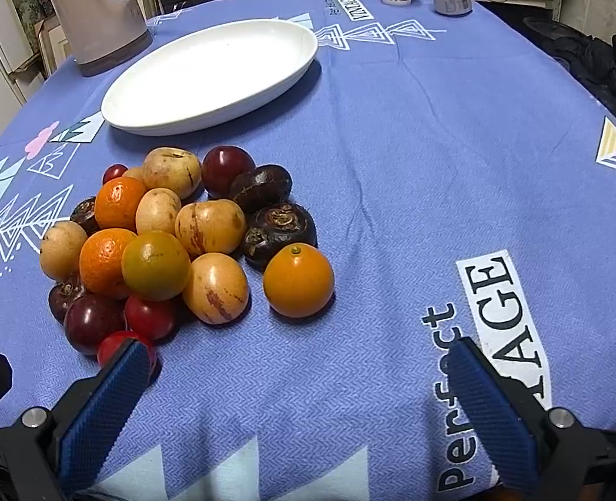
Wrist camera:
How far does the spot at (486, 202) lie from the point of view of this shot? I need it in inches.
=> Depth: 9.0 in.
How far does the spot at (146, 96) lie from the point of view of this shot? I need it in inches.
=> Depth: 15.3 in.
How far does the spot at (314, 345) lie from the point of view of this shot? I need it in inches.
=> Depth: 7.3 in.
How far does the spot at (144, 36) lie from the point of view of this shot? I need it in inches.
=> Depth: 21.4 in.
